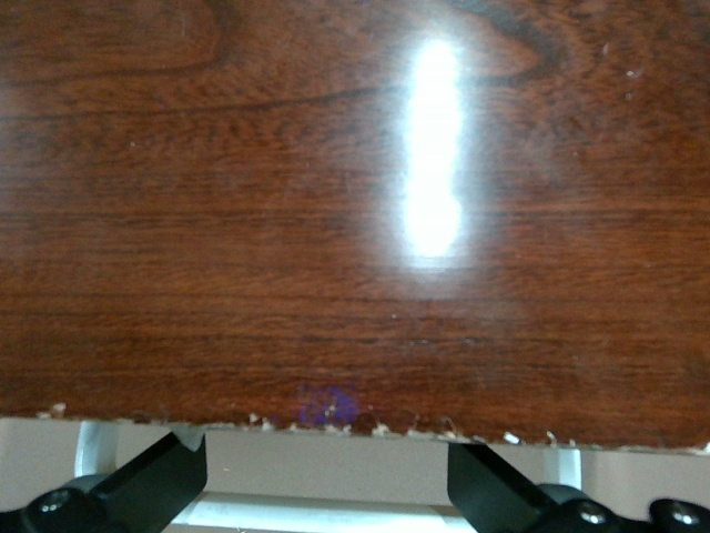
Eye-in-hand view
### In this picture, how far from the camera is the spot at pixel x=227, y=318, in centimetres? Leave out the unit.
9.7

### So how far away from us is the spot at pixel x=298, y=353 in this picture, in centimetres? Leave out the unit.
9.5

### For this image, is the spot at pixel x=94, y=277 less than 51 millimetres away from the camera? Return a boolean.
false

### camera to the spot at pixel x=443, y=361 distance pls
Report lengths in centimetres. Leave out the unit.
9.4

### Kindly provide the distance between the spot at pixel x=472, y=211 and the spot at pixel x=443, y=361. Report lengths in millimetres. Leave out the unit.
36

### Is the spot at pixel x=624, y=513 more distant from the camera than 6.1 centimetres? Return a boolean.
true

